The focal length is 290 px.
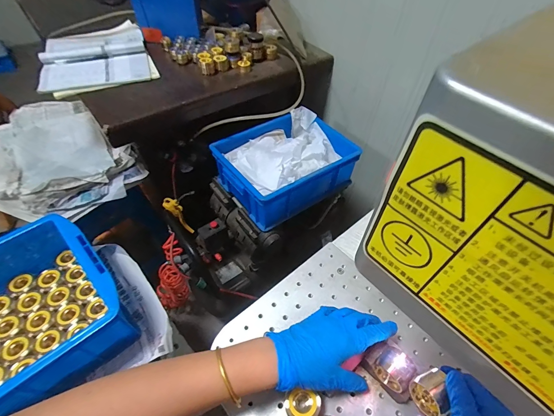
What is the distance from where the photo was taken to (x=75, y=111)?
92.6 cm

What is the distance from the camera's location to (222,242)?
876mm

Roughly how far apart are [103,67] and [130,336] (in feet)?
2.338

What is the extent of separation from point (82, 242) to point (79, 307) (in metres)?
0.104

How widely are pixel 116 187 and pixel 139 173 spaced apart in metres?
0.072

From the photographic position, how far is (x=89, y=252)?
1.476 ft

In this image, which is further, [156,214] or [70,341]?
[156,214]

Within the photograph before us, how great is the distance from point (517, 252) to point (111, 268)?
591 millimetres

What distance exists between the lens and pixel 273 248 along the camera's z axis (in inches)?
36.68

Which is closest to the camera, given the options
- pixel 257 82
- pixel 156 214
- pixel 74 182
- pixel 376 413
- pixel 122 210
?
pixel 376 413

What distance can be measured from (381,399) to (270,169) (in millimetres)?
606

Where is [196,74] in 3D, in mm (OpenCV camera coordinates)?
(-217, -358, 812)

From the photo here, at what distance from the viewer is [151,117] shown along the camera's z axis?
0.691m

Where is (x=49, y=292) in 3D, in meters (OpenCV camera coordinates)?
(-0.367, 0.138, 0.470)

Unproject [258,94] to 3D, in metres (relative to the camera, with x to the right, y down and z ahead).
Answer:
(-0.052, -0.317, 0.838)

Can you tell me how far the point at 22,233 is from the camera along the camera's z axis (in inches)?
18.15

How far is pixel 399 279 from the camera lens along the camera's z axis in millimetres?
115

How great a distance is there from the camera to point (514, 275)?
0.076 m

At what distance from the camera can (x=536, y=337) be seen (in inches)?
3.14

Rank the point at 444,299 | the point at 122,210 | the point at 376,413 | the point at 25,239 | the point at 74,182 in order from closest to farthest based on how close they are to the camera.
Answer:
the point at 444,299, the point at 376,413, the point at 25,239, the point at 74,182, the point at 122,210

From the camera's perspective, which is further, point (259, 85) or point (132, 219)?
point (132, 219)

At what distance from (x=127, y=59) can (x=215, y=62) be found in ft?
0.784

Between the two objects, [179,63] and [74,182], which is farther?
[179,63]
